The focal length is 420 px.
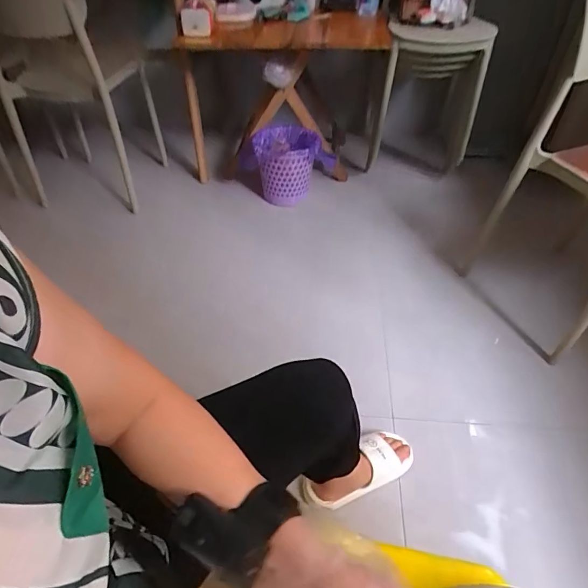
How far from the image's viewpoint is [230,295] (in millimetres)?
1563

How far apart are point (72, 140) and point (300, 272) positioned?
1101 millimetres

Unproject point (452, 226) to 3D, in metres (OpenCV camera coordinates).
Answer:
(0.514, -0.219, 1.358)

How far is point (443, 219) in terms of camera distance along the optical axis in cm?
143.3

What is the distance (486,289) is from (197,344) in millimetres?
1053

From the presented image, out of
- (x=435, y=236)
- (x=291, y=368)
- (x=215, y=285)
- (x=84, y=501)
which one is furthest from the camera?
(x=215, y=285)

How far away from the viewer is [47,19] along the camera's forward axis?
1156 mm

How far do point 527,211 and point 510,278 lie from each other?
0.664ft

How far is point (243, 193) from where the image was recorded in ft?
5.246

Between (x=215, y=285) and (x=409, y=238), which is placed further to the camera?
(x=215, y=285)

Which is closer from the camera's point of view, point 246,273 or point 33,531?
point 33,531

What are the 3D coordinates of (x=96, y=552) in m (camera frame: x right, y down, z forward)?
(-0.111, 0.145, 0.235)

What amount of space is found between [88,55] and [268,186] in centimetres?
65.5

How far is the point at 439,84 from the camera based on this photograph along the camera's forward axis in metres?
1.646

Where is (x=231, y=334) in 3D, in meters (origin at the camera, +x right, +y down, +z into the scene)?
(-0.233, 0.151, 1.559)

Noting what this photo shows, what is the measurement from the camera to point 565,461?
0.860 m

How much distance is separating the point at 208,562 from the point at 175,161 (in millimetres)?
1676

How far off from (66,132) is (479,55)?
159.6cm

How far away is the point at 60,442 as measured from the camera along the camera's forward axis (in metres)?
0.228

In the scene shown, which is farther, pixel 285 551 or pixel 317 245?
pixel 317 245

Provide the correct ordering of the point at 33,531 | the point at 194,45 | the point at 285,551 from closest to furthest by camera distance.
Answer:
the point at 33,531 → the point at 285,551 → the point at 194,45

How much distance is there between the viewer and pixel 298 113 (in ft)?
4.775

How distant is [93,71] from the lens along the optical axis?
3.989 ft
